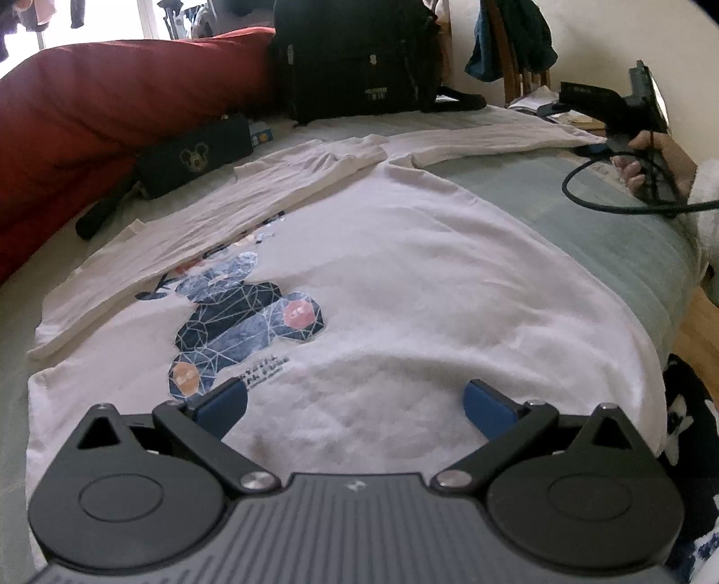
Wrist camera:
- larger camera distance the spot at column 151, row 151 or the spot at column 377, row 112: the spot at column 377, row 112
- depth reading for the spot at column 128, row 373: 184 mm
- the spot at column 418, row 95 depth value: 569 mm
- nearer to lens (the spot at column 145, row 67 / the spot at column 351, row 302): the spot at column 351, row 302
- spatial distance the spot at column 418, row 95 to the spot at column 151, row 151: 505 mm
- distance from the spot at column 539, row 319 to the spot at column 128, row 373: 263 mm
- the spot at column 539, row 319 camera depth: 176 mm
